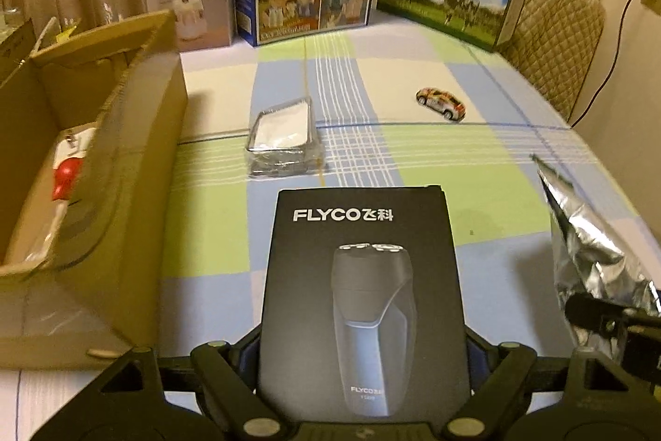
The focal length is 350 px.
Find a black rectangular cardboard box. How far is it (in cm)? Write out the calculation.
Position in the image: (364, 321)
Endpoints: (263, 311), (462, 307)
Size in the image = √((462 - 263)² + (311 - 307)²) = 199 px
Actual size ≈ 7.2 cm
Depth = focal length × actual size / size in the image = 350 × 7.2 / 199 = 12.7 cm
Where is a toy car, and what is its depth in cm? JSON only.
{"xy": [442, 101], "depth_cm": 40.1}
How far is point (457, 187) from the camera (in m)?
0.336
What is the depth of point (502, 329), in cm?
24.9
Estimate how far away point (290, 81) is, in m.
0.420
